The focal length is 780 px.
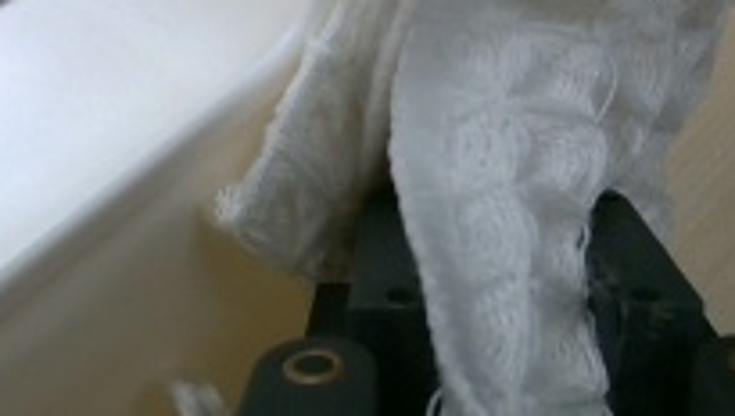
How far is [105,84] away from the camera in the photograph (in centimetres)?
21.9

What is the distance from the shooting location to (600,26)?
93 mm

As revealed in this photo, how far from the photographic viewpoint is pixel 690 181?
0.610 ft

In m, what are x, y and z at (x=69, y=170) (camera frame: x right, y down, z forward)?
(-0.075, -0.010, 0.203)

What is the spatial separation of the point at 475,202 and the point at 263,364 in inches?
1.13

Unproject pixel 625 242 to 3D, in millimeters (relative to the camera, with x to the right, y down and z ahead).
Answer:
(30, 4, 89)

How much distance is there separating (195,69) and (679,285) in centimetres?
16.7

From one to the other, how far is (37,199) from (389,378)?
0.145 metres

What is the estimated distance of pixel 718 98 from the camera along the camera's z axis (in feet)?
0.657

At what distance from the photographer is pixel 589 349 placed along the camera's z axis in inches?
3.21

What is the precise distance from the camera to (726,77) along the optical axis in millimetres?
204

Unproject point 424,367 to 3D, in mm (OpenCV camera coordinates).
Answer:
(6, 16, 79)

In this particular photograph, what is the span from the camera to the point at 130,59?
0.223 m

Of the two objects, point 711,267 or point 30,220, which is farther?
point 30,220

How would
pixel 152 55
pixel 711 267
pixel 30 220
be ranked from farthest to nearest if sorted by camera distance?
pixel 152 55 → pixel 30 220 → pixel 711 267

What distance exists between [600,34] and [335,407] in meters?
0.056

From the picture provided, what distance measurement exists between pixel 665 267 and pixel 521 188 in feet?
0.059

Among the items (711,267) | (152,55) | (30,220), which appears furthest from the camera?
(152,55)

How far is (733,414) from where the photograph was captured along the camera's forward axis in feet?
0.210

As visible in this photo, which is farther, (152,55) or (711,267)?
(152,55)

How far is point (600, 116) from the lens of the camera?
9.5 cm
